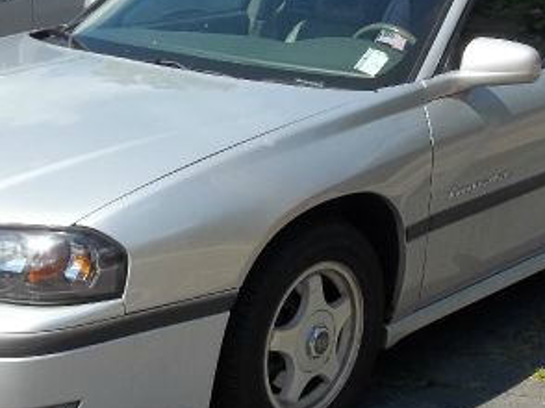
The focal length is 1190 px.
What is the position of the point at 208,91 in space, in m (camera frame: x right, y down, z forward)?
(-0.20, -0.35, 3.71)

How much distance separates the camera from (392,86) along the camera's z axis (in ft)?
12.5

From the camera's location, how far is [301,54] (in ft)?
13.2

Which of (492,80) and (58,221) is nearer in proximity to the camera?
(58,221)

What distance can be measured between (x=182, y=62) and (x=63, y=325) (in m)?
1.45

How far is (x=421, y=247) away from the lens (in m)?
3.87

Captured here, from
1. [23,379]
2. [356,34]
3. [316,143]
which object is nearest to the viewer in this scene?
[23,379]

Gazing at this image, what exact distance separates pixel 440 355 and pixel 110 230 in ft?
6.41

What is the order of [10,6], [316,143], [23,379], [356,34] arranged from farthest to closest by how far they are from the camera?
[10,6]
[356,34]
[316,143]
[23,379]

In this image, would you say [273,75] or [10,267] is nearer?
[10,267]

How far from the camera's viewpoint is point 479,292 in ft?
14.1

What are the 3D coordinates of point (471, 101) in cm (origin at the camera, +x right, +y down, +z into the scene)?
(66, -34, 399)

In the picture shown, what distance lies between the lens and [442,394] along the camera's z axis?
417 centimetres

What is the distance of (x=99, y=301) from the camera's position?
9.61 ft

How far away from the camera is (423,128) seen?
3790 millimetres

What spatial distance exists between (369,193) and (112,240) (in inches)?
38.4

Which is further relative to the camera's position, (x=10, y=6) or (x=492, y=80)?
(x=10, y=6)

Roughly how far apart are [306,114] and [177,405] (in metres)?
0.95

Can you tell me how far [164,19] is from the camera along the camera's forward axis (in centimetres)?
451

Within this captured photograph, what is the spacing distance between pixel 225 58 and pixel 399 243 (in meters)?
0.88

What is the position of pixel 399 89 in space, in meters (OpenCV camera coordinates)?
(0.40, -0.36, 3.79)

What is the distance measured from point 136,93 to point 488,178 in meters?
1.25

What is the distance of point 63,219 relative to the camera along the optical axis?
2.93 m
